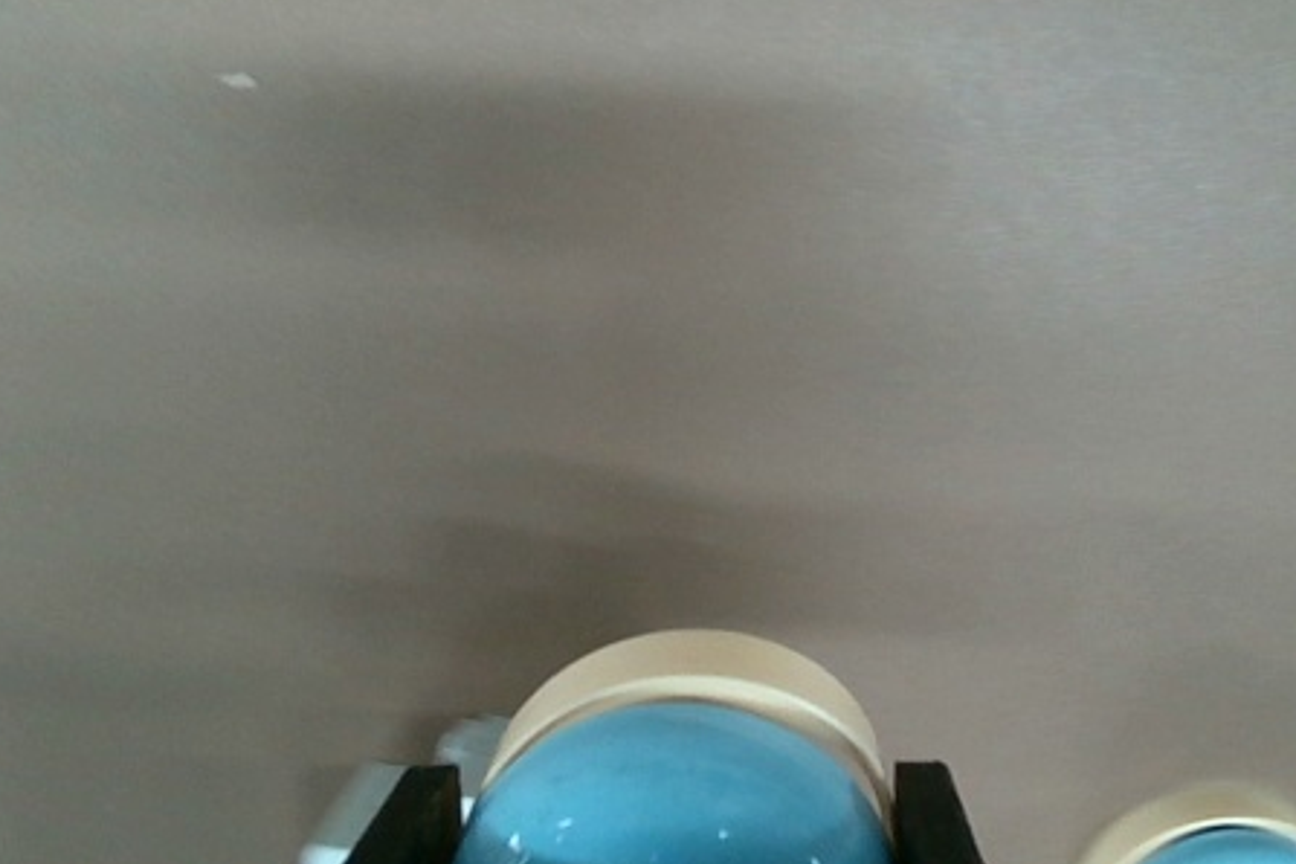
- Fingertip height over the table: 9 centimetres
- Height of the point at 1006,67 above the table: 0 centimetres
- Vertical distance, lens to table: 24 centimetres
